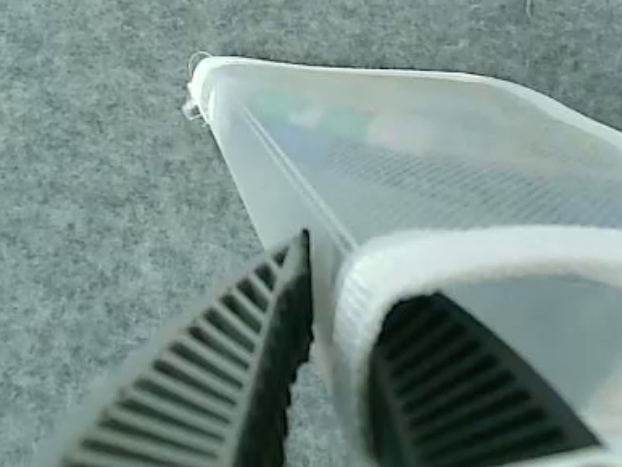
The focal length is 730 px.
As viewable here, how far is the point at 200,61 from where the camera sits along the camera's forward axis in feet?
1.09

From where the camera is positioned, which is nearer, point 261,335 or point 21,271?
point 261,335

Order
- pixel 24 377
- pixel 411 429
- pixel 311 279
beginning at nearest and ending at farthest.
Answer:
pixel 411 429, pixel 311 279, pixel 24 377

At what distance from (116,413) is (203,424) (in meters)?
0.01

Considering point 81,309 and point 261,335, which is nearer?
point 261,335

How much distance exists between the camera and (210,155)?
12.67 inches

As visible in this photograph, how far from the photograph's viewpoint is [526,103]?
1.082 feet

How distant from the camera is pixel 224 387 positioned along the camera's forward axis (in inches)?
3.84

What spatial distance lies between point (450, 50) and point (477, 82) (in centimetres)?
2.1

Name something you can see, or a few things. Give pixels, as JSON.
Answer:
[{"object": "translucent white pouch", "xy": [524, 174]}]

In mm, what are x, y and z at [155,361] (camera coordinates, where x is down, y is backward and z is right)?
(17, -101, -20)

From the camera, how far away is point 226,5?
339 mm

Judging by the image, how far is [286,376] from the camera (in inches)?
4.35

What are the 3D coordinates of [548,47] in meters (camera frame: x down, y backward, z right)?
(-0.090, -0.339, 0.115)

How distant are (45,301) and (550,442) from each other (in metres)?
0.26

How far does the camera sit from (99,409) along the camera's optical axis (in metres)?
0.09

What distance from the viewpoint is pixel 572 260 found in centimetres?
11.8
